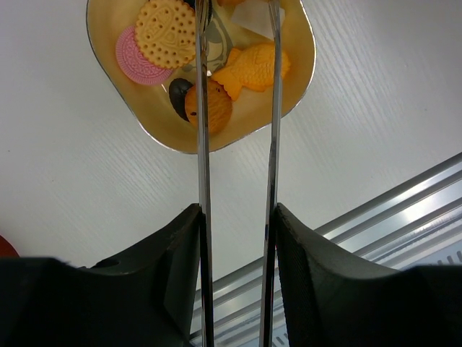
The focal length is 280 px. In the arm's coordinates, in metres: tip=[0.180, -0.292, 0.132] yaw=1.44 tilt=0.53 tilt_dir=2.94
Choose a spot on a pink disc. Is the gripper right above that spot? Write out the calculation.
Pink disc: pixel (141, 71)
Where the gripper would land: (233, 151)
Gap right in the picture ≈ -0.070 m
Gap up in the picture ≈ 0.070 m
Picture right, in the arm's axes = (cos(yaw), sin(yaw)) = (cos(1.44), sin(1.44)) = (0.130, 0.991)
Picture up, in the arm's axes = (-sin(yaw), cos(yaw)) = (-0.991, 0.130)
Move = gap right × picture right + gap up × picture up = -0.070 × (0.130, 0.991) + 0.070 × (-0.991, 0.130) = (-0.078, -0.060) m
New position = tip + move = (0.180, -0.292) + (-0.078, -0.060) = (0.102, -0.352) m
Distance to move = √((-0.078)² + (-0.060)²) = 0.098 m
Lined up (within 0.02 m)? 0.098 ≥ 0.02, so no
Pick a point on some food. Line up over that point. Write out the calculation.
Food: pixel (166, 23)
Where the gripper would land: (233, 151)
Gap right in the picture ≈ -0.046 m
Gap up in the picture ≈ 0.102 m
Picture right, in the arm's axes = (cos(yaw), sin(yaw)) = (cos(1.44), sin(1.44)) = (0.130, 0.991)
Picture up, in the arm's axes = (-sin(yaw), cos(yaw)) = (-0.991, 0.130)
Move = gap right × picture right + gap up × picture up = -0.046 × (0.130, 0.991) + 0.102 × (-0.991, 0.130) = (-0.107, -0.032) m
New position = tip + move = (0.180, -0.292) + (-0.107, -0.032) = (0.073, -0.324) m
Distance to move = √((-0.107)² + (-0.032)²) = 0.112 m
Lined up already (within 0.02 m)? 0.112 ≥ 0.02, so no
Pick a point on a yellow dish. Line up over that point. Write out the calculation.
Yellow dish: pixel (108, 16)
Where the gripper would land: (233, 151)
Gap right in the picture ≈ -0.088 m
Gap up in the picture ≈ 0.107 m
Picture right, in the arm's axes = (cos(yaw), sin(yaw)) = (cos(1.44), sin(1.44)) = (0.130, 0.991)
Picture up, in the arm's axes = (-sin(yaw), cos(yaw)) = (-0.991, 0.130)
Move = gap right × picture right + gap up × picture up = -0.088 × (0.130, 0.991) + 0.107 × (-0.991, 0.130) = (-0.117, -0.073) m
New position = tip + move = (0.180, -0.292) + (-0.117, -0.073) = (0.063, -0.365) m
Distance to move = √((-0.117)² + (-0.073)²) = 0.138 m
Lined up already (within 0.02 m)? 0.138 ≥ 0.02, so no
